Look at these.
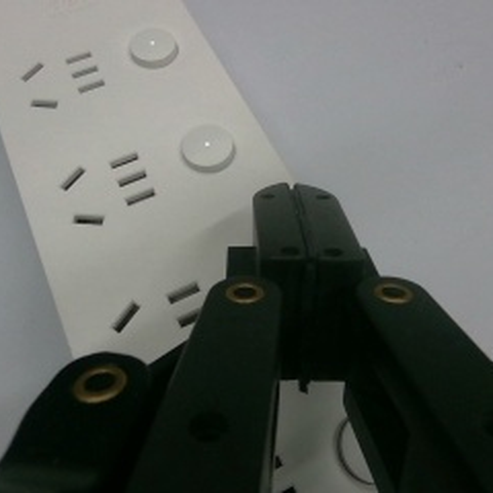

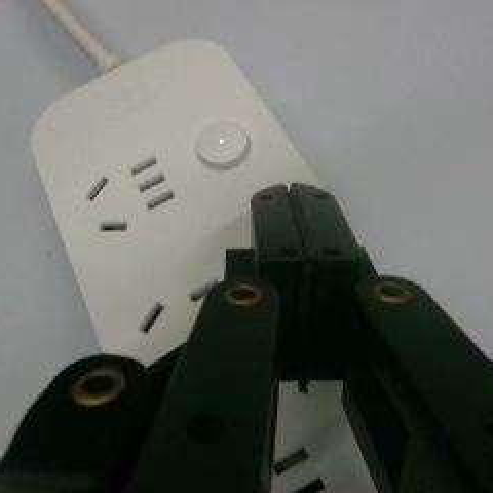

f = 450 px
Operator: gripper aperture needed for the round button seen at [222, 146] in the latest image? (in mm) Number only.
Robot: 15
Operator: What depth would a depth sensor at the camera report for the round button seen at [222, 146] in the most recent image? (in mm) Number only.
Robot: 123
